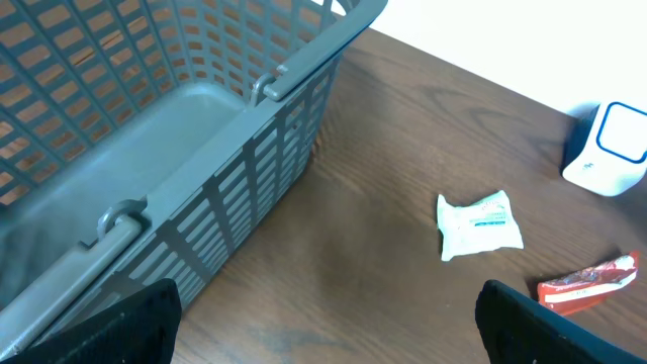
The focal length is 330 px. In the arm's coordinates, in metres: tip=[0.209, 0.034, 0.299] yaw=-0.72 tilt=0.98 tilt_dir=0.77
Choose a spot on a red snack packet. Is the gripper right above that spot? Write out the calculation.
Red snack packet: pixel (573, 292)
Where the gripper would land: (289, 349)
Offset right in the image ~ 0.344 m
Offset up in the image ~ 0.065 m
Image right, in the arm's axes = (cos(yaw), sin(yaw)) = (cos(-0.72), sin(-0.72)) = (0.752, -0.659)
Image up, in the arm's axes = (-sin(yaw), cos(yaw)) = (0.659, 0.752)
Move = offset right * image right + offset up * image up = 0.344 * (0.752, -0.659) + 0.065 * (0.659, 0.752) = (0.302, -0.178) m
Target = tip + move = (0.209, 0.034) + (0.302, -0.178) = (0.511, -0.144) m
Distance to move = sqrt(0.302**2 + (-0.178)**2) = 0.351 m
Lined up (within 0.02 m)? 0.351 >= 0.02, so no
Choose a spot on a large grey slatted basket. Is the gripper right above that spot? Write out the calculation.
Large grey slatted basket: pixel (147, 52)
Where the gripper would land: (289, 349)
Offset right in the image ~ -0.208 m
Offset up in the image ~ 0.330 m
Image right, in the arm's axes = (cos(yaw), sin(yaw)) = (cos(-0.72), sin(-0.72)) = (0.752, -0.659)
Image up, in the arm's axes = (-sin(yaw), cos(yaw)) = (0.659, 0.752)
Move = offset right * image right + offset up * image up = -0.208 * (0.752, -0.659) + 0.330 * (0.659, 0.752) = (0.061, 0.385) m
Target = tip + move = (0.209, 0.034) + (0.061, 0.385) = (0.270, 0.419) m
Distance to move = sqrt(0.061**2 + 0.385**2) = 0.390 m
Lined up (within 0.02 m)? 0.390 >= 0.02, so no
